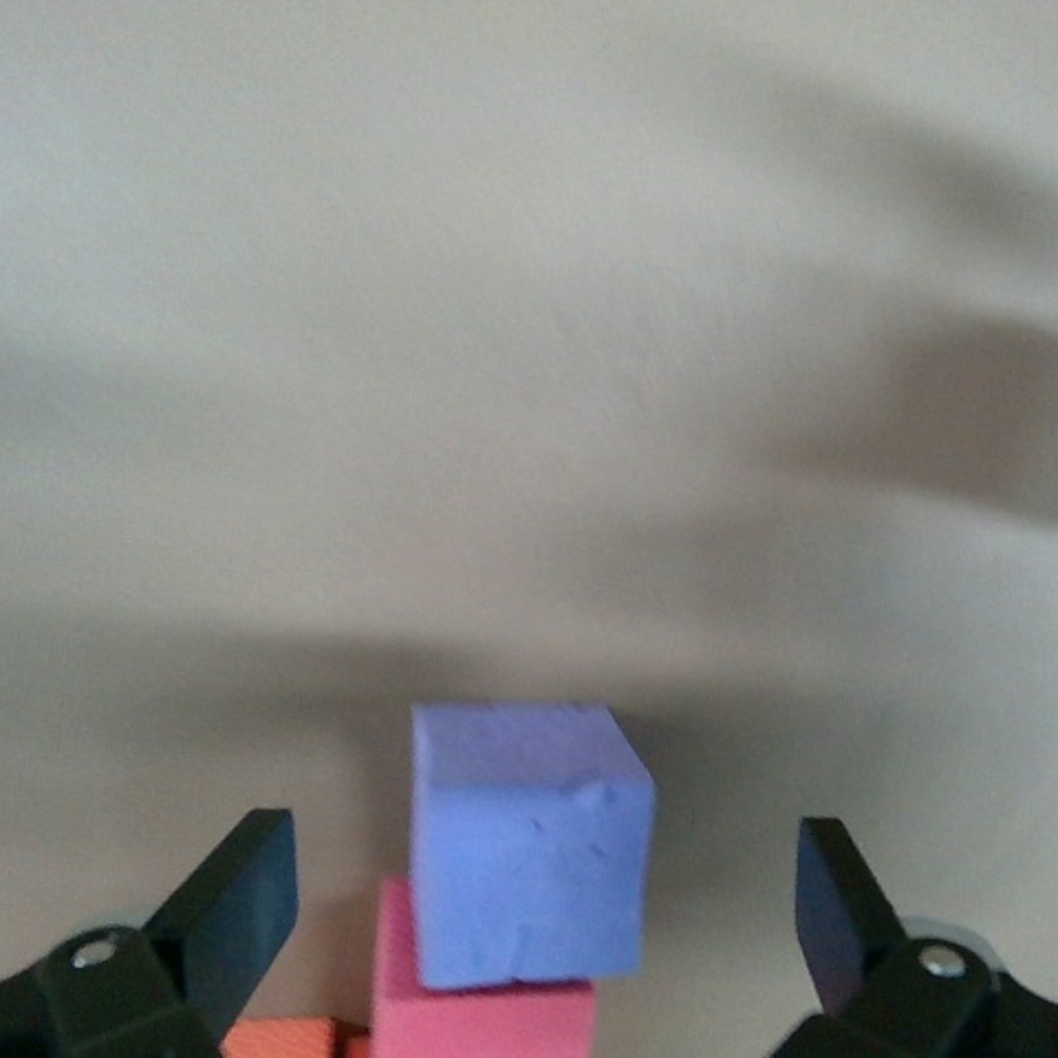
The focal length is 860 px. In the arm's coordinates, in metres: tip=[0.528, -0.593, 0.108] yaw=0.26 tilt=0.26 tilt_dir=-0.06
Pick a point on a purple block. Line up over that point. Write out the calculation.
Purple block: at (532, 838)
Going straight down, the gripper lands at: (484, 677)
Offset right in the image ≈ 0.003 m
Offset up in the image ≈ -0.018 m
Image right, in the arm's axes = (cos(yaw), sin(yaw)) = (cos(0.26), sin(0.26)) = (0.966, 0.257)
Image up, in the arm's axes = (-sin(yaw), cos(yaw)) = (-0.257, 0.966)
Move = offset right × image right + offset up × image up = 0.003 × (0.966, 0.257) + (-0.018) × (-0.257, 0.966) = (0.008, -0.017) m
Target = tip + move = (0.528, -0.593) + (0.008, -0.017) = (0.536, -0.610) m
Distance to move = √(0.008² + (-0.017)²) = 0.019 m
Already lined up (within 0.02 m)? 0.019 < 0.02, so yes
